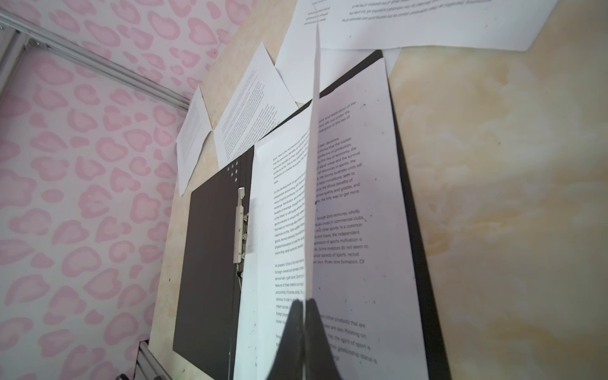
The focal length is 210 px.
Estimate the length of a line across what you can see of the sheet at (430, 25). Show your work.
Actual size ≈ 20.5 cm
Opposite edges: (324, 25), (542, 25)
Size in the image = 542 - 324 = 218 px
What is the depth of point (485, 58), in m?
0.137
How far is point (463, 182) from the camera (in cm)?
13.3
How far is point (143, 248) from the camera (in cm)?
64.3
